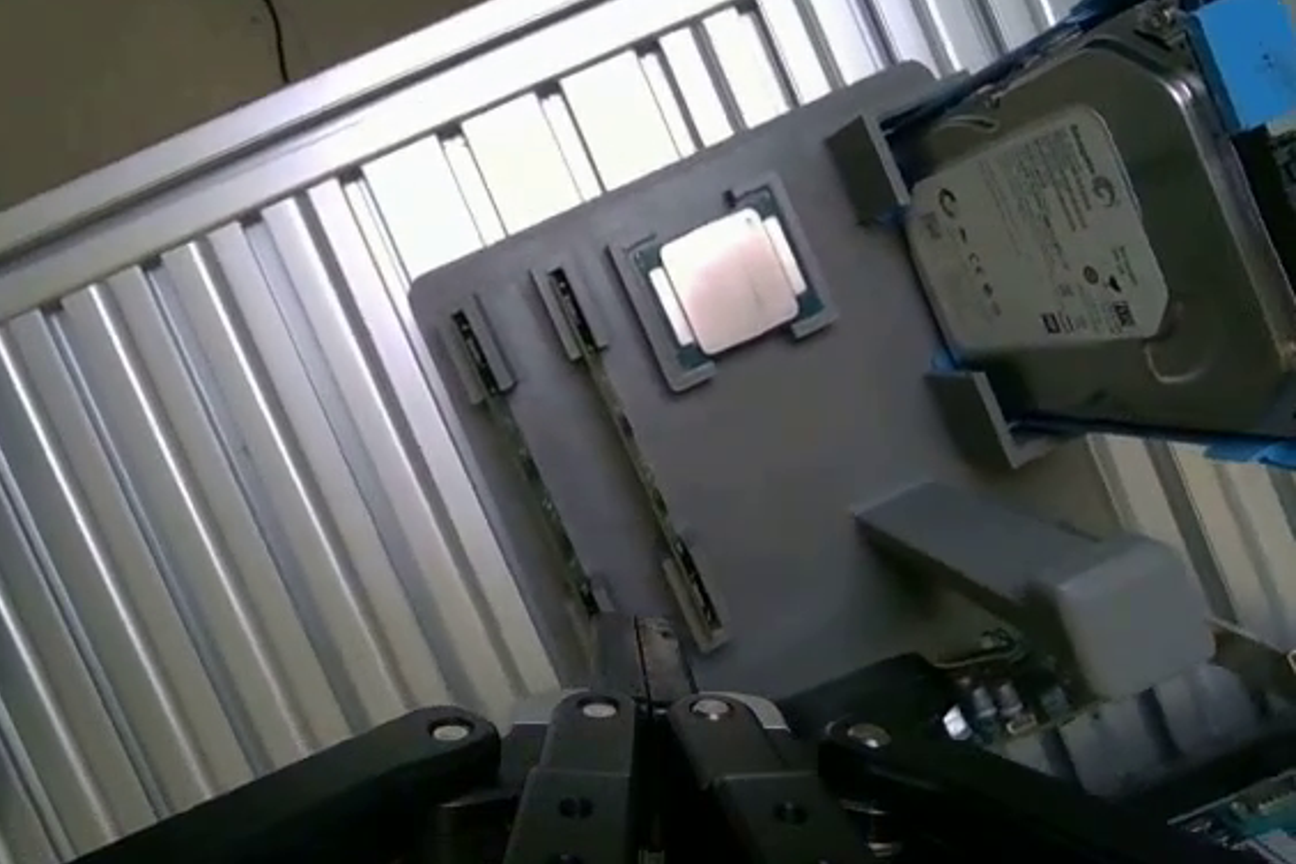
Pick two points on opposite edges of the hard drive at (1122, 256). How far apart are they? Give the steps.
Actual size ~ 10.0 cm
Edges: (1030, 66), (1209, 433)
Apparent size = sqrt((1209 - 1030)**2 + (433 - 66)**2) = 408 px
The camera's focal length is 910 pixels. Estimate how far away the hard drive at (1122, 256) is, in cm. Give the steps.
Distance = focal length * actual size / apparent size = 910 * 10.0 / 408 = 22.3 cm
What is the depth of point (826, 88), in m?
0.333
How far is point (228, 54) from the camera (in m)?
1.152
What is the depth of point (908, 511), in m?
0.308
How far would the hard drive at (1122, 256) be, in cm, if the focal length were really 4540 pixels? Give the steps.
Distance = focal length * actual size / apparent size = 4540 * 10.0 / 408 = 111.3 cm
